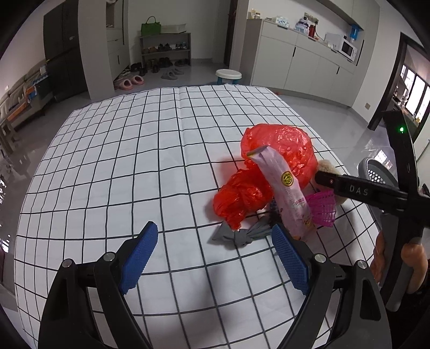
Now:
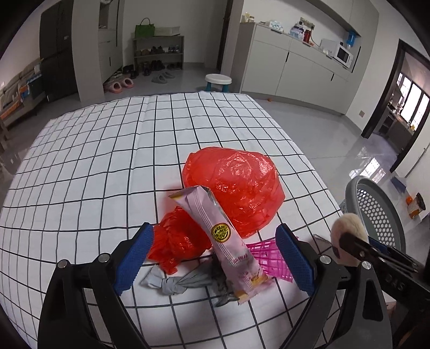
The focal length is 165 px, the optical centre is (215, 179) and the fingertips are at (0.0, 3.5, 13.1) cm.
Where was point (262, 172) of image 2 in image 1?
[304, 141]
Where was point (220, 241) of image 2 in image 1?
[287, 185]
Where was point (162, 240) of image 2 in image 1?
[233, 196]
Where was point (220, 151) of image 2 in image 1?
[274, 125]
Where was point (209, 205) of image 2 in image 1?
[279, 158]
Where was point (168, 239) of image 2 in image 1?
[240, 193]
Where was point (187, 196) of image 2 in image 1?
[261, 153]
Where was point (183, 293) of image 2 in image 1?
[250, 244]
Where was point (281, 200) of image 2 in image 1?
[315, 165]
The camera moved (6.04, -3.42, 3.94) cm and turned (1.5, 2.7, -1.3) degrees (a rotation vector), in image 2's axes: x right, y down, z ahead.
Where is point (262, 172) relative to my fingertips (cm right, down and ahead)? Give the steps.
Match in image 1: (304, 141)
Lens distortion: too large to triangulate
Depth by eye ≈ 14.9 cm
Right of the camera ≈ 4.4 cm
Down from the camera ≈ -0.7 cm
Offset = (right, down, depth) - fingertips = (4.4, -0.7, 14.9) - (0.0, 3.5, 13.1) = (4.4, -4.2, 1.8) cm
Would closing now pinch that exact spot? no
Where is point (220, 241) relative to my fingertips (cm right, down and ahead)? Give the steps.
Match in image 1: (287, 185)
Lens distortion: too large to triangulate
Depth by eye ≈ 11.6 cm
Right of the camera ≈ 0.4 cm
Down from the camera ≈ 4.6 cm
Offset = (right, down, depth) - fingertips = (0.4, 4.6, 11.6) - (0.0, 3.5, 13.1) = (0.4, 1.1, -1.5) cm
Would closing now pinch that exact spot? yes
